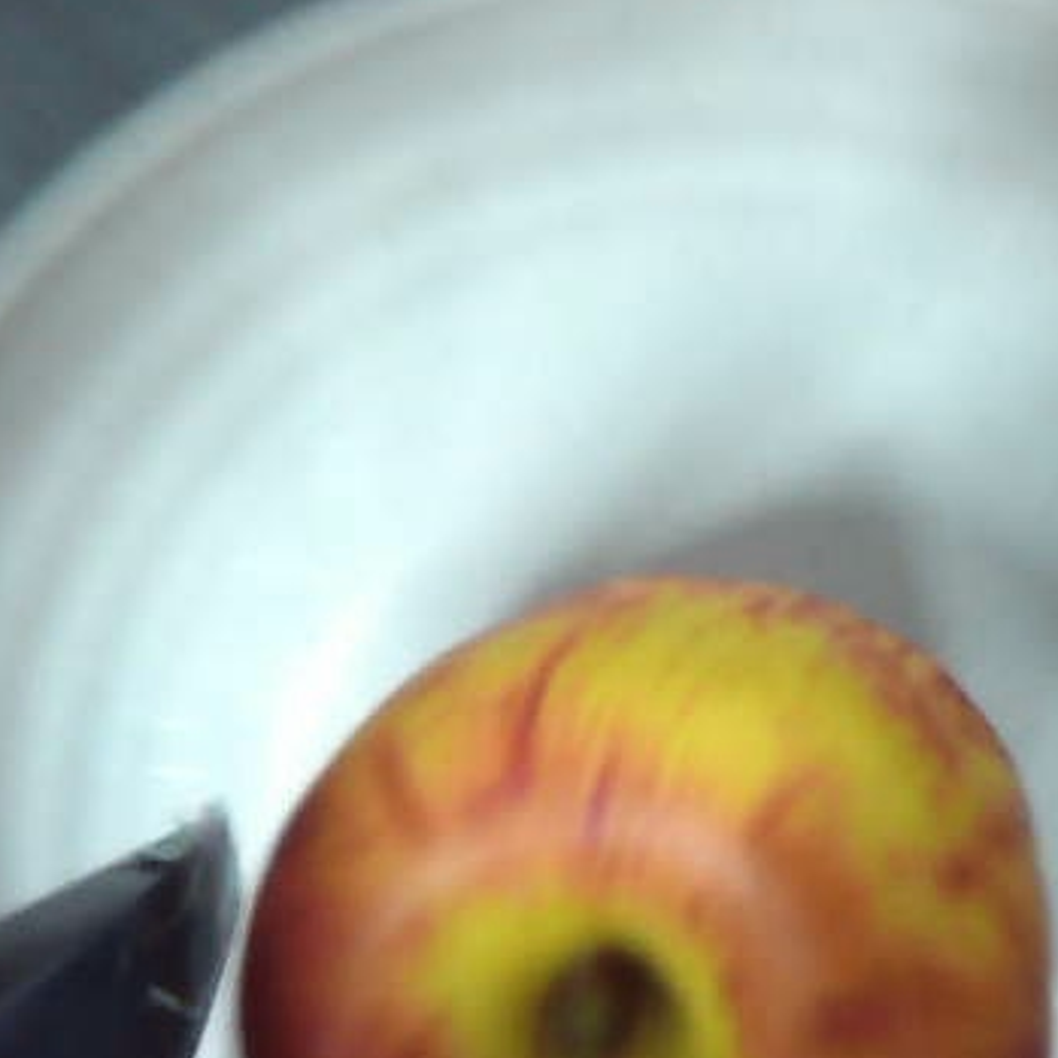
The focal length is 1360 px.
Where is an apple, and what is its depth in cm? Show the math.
Location: (650, 920)
Endpoints: (247, 948), (1047, 948)
Size in pixels = 1047 - 247 = 800 px
True size ~ 6.1 cm
Depth = focal length * true size / size in pixels = 1360 * 6.1 / 800 = 10.4 cm
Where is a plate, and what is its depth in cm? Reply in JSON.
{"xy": [886, 268], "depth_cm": 14.7}
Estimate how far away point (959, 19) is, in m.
0.129
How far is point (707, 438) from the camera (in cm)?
15.8
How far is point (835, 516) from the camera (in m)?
0.160
